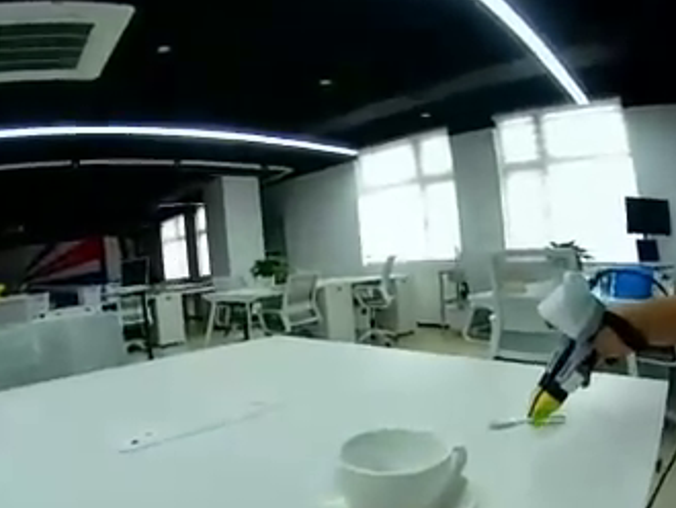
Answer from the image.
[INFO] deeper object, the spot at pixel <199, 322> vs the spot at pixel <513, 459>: the spot at pixel <199, 322>
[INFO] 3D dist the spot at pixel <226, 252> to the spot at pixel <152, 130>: 2.31 m
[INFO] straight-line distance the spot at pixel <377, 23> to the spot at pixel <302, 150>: 3.09 m
